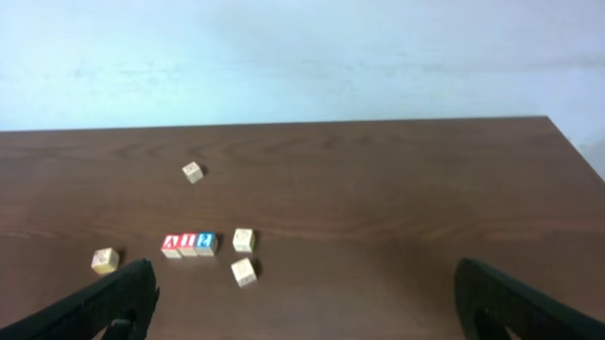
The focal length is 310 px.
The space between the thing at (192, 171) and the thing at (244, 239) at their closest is 19 cm.
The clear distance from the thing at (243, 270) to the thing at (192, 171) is 25 cm.
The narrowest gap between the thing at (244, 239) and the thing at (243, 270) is 3 cm.
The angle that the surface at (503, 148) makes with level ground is 0 deg.
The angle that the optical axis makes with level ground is 46 deg.
